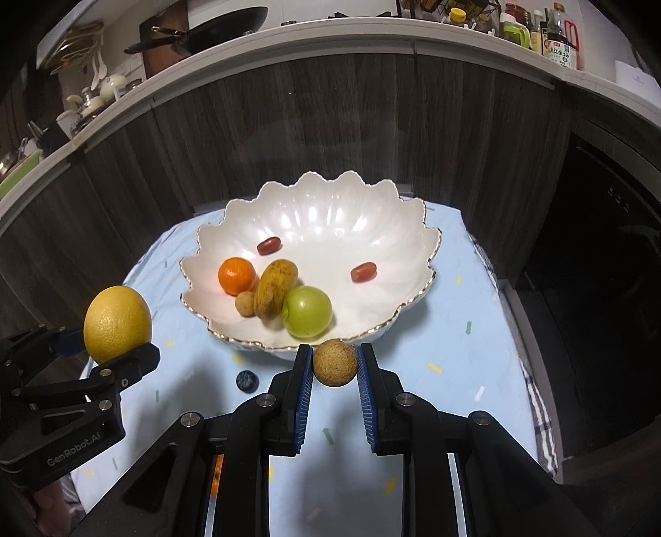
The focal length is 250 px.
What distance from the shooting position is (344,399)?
0.20 meters

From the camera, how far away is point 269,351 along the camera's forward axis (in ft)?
0.57

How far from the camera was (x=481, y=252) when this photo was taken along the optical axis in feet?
1.00

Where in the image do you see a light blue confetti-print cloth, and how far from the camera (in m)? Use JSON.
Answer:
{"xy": [467, 343], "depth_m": 0.219}

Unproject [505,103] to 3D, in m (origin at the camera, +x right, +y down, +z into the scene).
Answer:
(0.370, -0.391, 0.350)

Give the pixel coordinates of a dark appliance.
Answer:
[598, 289]

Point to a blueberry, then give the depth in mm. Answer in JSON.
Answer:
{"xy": [247, 379], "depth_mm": 214}

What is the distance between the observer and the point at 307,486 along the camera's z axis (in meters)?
0.15

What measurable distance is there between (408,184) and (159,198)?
0.67 metres

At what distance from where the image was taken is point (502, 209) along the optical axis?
559mm

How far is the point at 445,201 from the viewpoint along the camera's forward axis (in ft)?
1.86

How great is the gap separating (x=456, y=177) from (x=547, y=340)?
0.52 m

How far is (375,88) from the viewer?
384 mm

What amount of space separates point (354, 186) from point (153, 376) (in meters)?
0.36

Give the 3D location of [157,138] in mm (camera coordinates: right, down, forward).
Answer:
(-437, -361, 439)

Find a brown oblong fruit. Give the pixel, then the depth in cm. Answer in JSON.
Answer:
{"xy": [274, 288], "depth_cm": 23.4}

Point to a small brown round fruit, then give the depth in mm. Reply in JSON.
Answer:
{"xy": [334, 362], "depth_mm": 106}

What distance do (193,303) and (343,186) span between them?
0.831 ft

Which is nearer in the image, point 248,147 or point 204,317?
point 204,317

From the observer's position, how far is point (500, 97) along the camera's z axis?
0.34 m

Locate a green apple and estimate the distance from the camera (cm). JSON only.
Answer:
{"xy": [307, 317], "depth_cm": 21.7}

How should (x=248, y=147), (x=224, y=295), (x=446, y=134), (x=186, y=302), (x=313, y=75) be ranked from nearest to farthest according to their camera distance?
(x=186, y=302), (x=224, y=295), (x=313, y=75), (x=446, y=134), (x=248, y=147)

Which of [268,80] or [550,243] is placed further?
[550,243]
